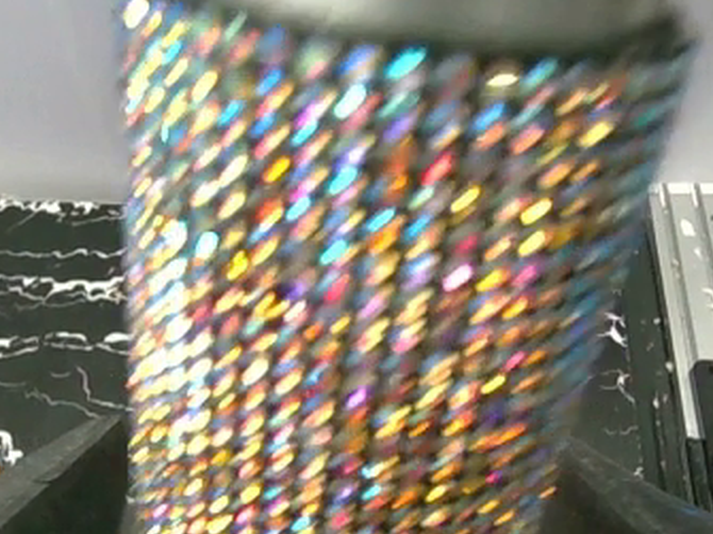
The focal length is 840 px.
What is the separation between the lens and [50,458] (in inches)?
4.65

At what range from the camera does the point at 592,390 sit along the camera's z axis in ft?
2.175

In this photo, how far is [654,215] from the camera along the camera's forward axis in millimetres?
775

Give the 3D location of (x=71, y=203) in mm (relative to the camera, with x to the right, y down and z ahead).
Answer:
(-271, -60, 792)

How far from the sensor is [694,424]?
644 mm

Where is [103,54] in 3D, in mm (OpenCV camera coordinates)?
(-212, -177, 708)

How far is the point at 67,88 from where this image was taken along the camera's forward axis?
2.427 feet

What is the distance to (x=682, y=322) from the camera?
0.703 m

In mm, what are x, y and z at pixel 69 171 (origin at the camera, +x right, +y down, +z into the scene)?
(-277, -92, 806)

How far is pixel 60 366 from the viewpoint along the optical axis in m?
0.679

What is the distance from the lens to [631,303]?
718 mm

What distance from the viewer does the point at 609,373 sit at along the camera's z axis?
0.673 m
